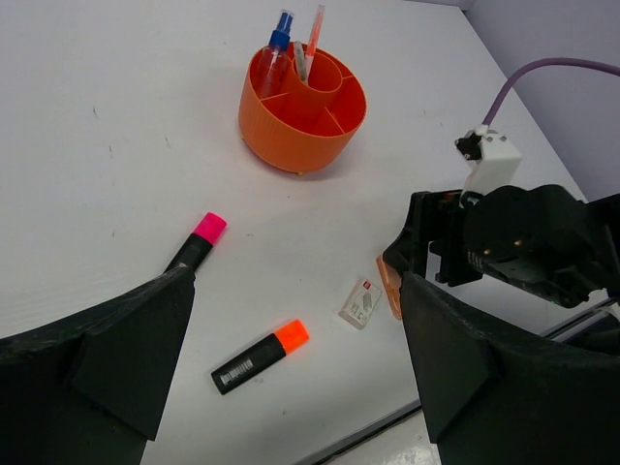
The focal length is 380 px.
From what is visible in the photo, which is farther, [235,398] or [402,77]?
[402,77]

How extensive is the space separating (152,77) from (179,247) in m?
0.243

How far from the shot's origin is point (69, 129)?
0.422m

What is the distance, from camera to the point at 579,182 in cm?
76.8

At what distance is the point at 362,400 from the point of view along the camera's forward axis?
1.348 ft

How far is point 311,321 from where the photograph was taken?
428mm

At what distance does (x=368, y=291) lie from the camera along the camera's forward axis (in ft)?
1.490

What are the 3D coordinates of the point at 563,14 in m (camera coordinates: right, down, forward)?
(0.498, -0.438, 0.741)

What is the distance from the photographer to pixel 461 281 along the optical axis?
1.279ft

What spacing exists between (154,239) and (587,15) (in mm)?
858

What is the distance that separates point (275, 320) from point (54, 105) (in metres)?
0.349

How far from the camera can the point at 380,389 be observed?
42.3 centimetres

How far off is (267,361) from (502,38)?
0.886 metres

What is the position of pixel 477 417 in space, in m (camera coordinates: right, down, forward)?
(0.036, 0.038, 0.080)

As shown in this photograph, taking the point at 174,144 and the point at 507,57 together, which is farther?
the point at 507,57

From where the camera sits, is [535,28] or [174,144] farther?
[535,28]

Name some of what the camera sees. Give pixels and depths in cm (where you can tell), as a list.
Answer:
- orange tub (303,107): 45.0 cm
- white eraser (361,302): 44.3 cm
- blue-clear marker (279,39)
- orange-capped highlighter (259,355): 37.8 cm
- pink-capped highlighter (197,242): 40.2 cm

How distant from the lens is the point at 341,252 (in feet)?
1.575
